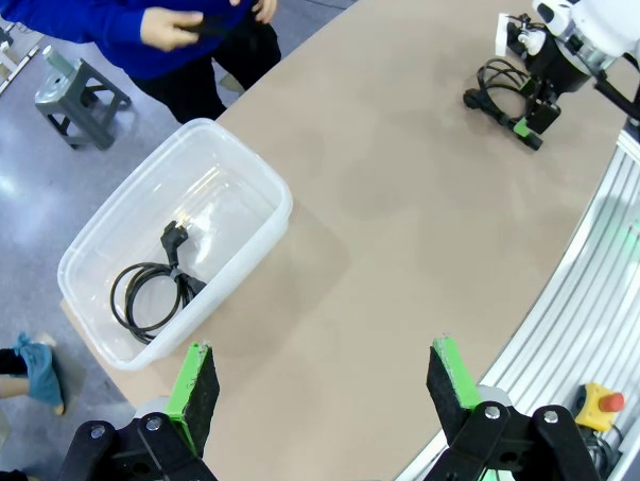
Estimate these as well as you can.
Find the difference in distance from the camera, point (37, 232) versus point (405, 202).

By about 3.6 ft.

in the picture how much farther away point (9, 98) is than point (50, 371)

2.2 ft more distance.

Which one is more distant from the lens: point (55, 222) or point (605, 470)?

Looks like point (55, 222).

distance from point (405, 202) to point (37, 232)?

That's roughly 6.5 ft.

